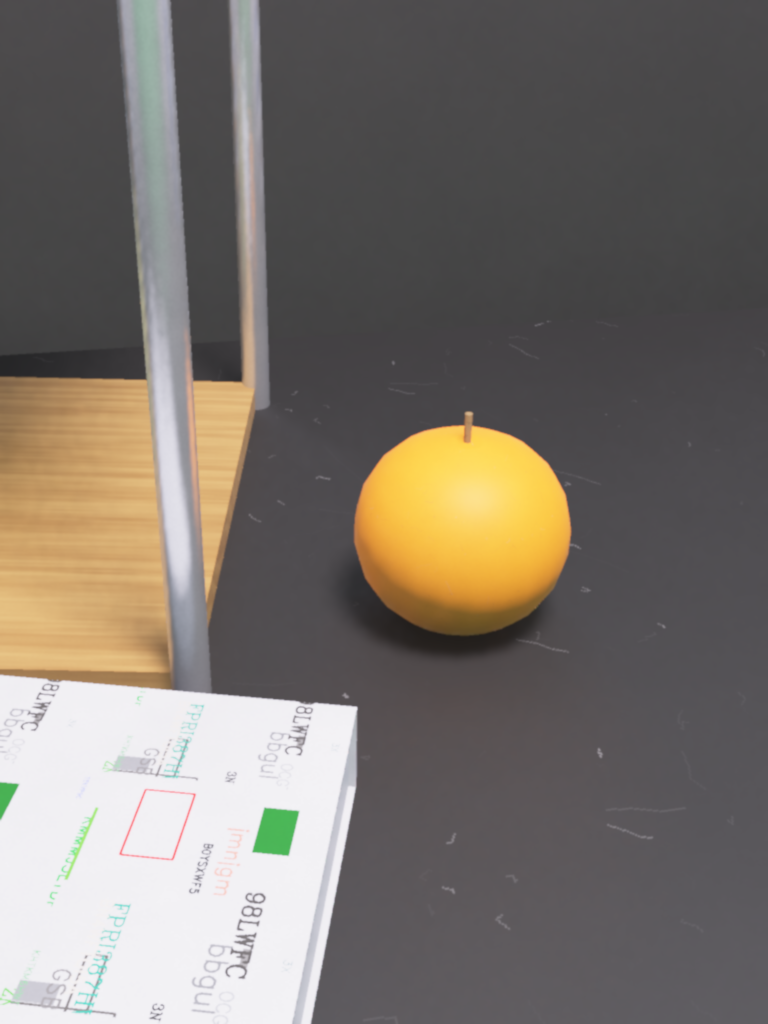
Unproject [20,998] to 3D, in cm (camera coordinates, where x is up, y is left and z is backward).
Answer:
(-10.4, 7.8, -27.3)

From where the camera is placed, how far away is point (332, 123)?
0.85m

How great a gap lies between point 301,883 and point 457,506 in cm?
14.0

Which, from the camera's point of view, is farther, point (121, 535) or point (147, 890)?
point (121, 535)

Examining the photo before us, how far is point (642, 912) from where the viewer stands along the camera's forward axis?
33.6 cm

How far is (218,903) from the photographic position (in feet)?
0.97

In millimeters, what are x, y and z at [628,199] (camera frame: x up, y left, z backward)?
(226, -177, -924)

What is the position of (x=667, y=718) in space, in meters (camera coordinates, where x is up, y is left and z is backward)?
(-0.065, -0.090, -0.405)

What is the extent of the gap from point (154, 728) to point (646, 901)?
0.460ft

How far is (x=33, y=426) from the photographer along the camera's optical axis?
1.792 ft

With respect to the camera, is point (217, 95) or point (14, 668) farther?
point (217, 95)

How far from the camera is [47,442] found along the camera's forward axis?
21.01 inches

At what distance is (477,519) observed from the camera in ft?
1.31

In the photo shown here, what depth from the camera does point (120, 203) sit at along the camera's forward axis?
2.787 feet

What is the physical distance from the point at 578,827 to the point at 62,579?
198 millimetres

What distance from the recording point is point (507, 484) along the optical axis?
0.41m

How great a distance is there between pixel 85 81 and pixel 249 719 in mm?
580

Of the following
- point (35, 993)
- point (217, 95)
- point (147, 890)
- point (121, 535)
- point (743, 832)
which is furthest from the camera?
point (217, 95)

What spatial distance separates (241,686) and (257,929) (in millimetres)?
130

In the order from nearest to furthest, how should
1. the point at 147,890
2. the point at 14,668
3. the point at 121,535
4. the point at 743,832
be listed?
the point at 147,890, the point at 743,832, the point at 14,668, the point at 121,535

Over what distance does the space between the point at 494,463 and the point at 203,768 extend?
0.14 m

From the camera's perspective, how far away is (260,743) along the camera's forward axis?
1.133ft
